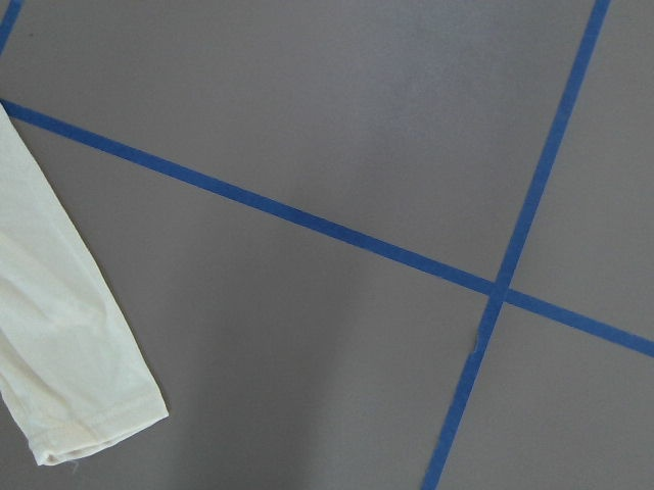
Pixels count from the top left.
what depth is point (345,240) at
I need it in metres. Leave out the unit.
0.327
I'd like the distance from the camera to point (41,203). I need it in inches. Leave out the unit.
13.1
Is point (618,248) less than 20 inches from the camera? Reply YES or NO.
YES
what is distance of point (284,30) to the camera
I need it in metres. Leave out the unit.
0.338
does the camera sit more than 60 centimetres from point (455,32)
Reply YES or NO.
NO
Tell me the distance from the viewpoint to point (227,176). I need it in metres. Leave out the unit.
0.332
